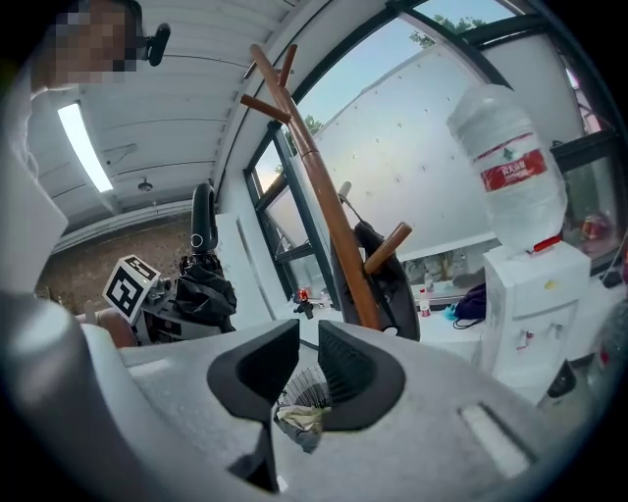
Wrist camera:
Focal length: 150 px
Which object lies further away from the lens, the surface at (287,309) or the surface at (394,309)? The surface at (287,309).
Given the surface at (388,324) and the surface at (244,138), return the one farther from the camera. The surface at (244,138).
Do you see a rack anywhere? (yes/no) Yes.
